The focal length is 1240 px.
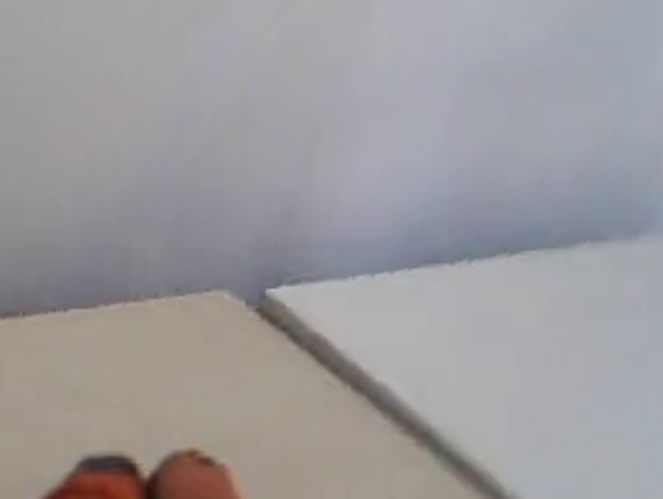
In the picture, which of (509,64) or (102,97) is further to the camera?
(509,64)

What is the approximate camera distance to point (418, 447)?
0.911m

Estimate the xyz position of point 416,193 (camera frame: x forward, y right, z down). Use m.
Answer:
(1.171, 0.077, -0.052)

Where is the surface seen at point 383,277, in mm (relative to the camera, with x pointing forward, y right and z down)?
(1122, 45, 24)

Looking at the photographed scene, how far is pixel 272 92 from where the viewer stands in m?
0.985

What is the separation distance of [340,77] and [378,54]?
39 millimetres

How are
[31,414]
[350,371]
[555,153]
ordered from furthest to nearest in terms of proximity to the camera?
[555,153], [350,371], [31,414]

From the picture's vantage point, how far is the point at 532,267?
127.8 centimetres

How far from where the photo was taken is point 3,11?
0.788 m

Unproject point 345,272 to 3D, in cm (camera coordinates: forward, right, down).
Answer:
(117.1, 1.2, 2.1)

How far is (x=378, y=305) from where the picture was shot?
1.058 meters

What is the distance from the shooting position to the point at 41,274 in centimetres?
93.3

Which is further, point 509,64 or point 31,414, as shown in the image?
point 509,64

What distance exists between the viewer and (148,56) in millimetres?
887

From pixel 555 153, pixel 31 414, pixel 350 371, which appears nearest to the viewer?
pixel 31 414

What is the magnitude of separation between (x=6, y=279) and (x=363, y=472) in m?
0.298

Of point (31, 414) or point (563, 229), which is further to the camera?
point (563, 229)

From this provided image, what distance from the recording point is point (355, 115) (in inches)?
41.79

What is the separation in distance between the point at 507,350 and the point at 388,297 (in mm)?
106

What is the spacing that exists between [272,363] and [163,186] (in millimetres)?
163

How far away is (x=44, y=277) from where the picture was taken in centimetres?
93.7

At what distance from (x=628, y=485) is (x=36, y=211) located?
47.7 cm

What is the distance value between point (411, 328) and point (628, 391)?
0.653 feet
